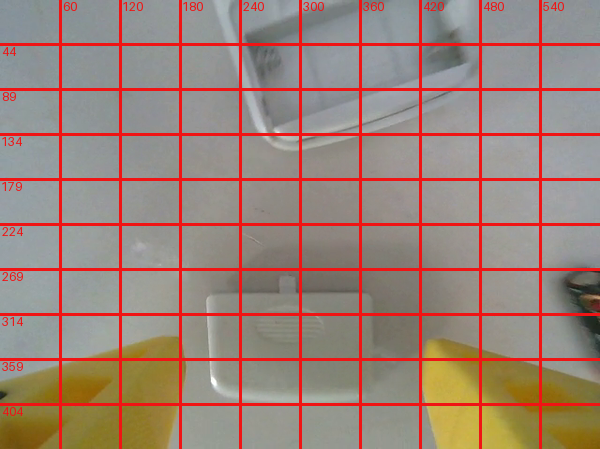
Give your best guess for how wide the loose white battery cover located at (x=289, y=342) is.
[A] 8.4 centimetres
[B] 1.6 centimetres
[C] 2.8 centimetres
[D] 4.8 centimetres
[D] 4.8 centimetres
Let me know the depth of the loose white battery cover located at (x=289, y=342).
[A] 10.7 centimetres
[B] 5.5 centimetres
[A] 10.7 centimetres
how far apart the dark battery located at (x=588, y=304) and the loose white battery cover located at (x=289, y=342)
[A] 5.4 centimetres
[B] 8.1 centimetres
[B] 8.1 centimetres
